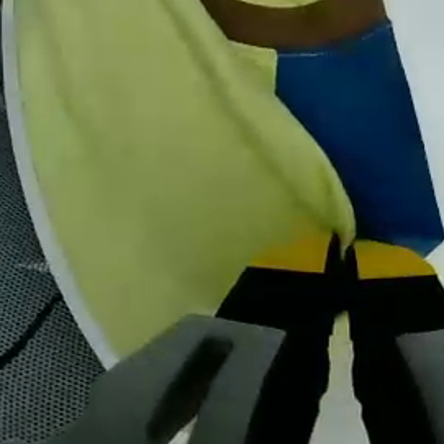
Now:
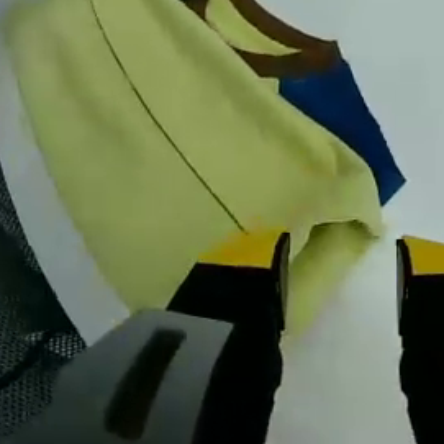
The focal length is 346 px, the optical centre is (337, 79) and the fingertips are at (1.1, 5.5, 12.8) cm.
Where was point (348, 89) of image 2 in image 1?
[384, 66]
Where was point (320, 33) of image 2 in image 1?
out of view
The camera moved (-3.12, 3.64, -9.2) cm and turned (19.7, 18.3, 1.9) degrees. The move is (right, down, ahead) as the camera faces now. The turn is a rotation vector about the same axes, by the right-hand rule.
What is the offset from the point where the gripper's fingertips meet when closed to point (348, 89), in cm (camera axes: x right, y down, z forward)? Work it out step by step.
Same point in image 1: (384, 66)
Lens distortion: small
With the camera's turn undone = (384, 66) rotated by (-19.7, -18.3, -1.9) degrees = (273, 190)
Parallax in y = 190 - 89 = 101 px
Pixels from centre = 190 - 79 = 111 px
Depth = (focal length · move down - pixels from centre · move ahead) / parallax = (346 · 3.64 - 111 · (-9.2)) / 101 = (1259.44 - (-1021.2)) / 101 = 2280.64 / 101 = 22.6 cm
Right of the camera = (x - centre x) · depth / focal length = (348 - 337) · 22.6 / 346 = 0.7 cm
Down from the camera = (y - centre y) · depth / focal length = (89 - 79) · 22.6 / 346 = 0.7 cm
Offset = (right, down, depth) - fingertips = (0.7, 0.7, 22.6) - (1.1, 5.5, 12.8) = (-0.4, -4.8, 9.8) cm
Is that point where the fingertips would close? no
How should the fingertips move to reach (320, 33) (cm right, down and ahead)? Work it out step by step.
Same point in image 1: out of view, so can't triangulate
Depth by eye ≈ 25.9 cm
Right of the camera = (x - centre x) · depth / focal length = (320 - 337) · 25.9 / 346 = -1.3 cm
Down from the camera = (y - centre y) · depth / focal length = (33 - 79) · 25.9 / 346 = -3.4 cm
Offset = (right, down, depth) - fingertips = (-1.3, -3.4, 25.9) - (1.1, 5.5, 12.8) = (-2.4, -8.9, 13.1) cm
Is that point where the fingertips would close? no
